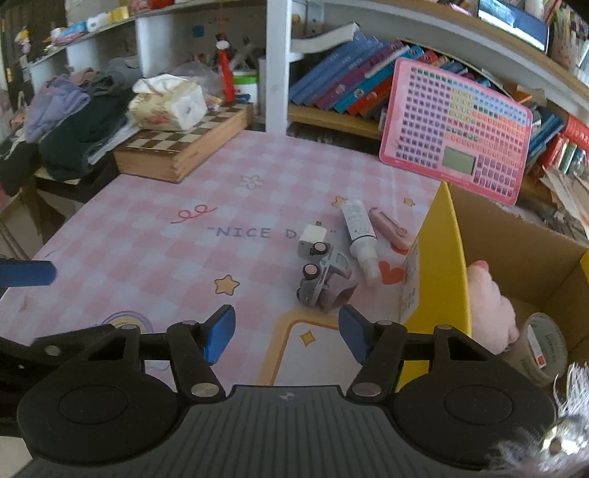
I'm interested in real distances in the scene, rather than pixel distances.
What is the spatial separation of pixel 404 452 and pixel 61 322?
32.8 cm

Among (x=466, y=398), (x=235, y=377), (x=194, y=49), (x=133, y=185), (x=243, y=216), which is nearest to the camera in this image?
(x=466, y=398)

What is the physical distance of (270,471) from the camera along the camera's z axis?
0.03m

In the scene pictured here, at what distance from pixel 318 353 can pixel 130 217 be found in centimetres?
30.3

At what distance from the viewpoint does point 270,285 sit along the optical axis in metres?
0.28

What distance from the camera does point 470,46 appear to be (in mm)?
418

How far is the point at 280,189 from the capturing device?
0.39 m

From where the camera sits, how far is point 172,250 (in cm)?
30.2

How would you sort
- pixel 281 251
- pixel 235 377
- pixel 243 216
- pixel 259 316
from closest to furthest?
pixel 235 377 → pixel 259 316 → pixel 281 251 → pixel 243 216

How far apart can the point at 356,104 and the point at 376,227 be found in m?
0.33

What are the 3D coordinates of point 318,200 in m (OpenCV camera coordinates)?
(0.046, -0.062, 0.379)

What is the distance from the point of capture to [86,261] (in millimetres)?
281

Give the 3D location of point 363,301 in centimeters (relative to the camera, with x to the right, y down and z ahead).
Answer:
(7.9, 5.6, 26.7)

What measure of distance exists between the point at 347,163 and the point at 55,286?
49.0 centimetres

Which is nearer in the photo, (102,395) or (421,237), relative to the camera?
(102,395)

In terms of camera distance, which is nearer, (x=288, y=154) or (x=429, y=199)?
(x=429, y=199)

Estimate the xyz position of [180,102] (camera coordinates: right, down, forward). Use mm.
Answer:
(-174, -239, 389)

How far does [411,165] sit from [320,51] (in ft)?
1.01

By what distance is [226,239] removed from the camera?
0.32m

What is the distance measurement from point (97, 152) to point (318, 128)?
456 mm

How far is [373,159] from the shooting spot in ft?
1.59

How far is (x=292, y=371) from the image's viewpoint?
0.21 m

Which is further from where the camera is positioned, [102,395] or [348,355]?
[348,355]
